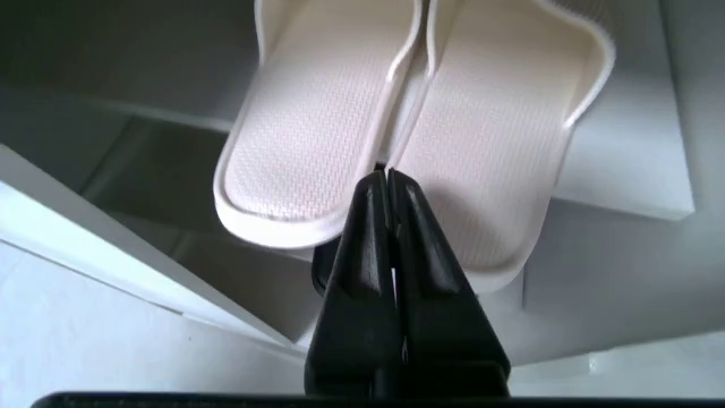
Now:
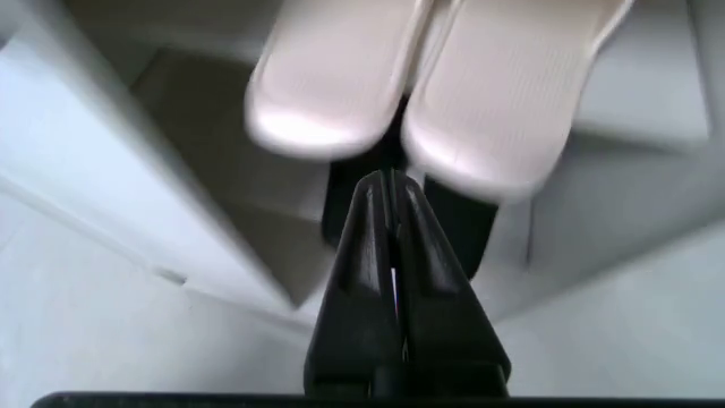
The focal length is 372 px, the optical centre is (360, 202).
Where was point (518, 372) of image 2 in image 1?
hidden
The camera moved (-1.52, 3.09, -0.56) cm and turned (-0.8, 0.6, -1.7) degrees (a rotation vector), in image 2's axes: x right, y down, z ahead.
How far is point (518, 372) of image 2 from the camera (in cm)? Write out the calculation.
In image 1: hidden, so can't triangulate
Depth by eye ≈ 68.2 cm
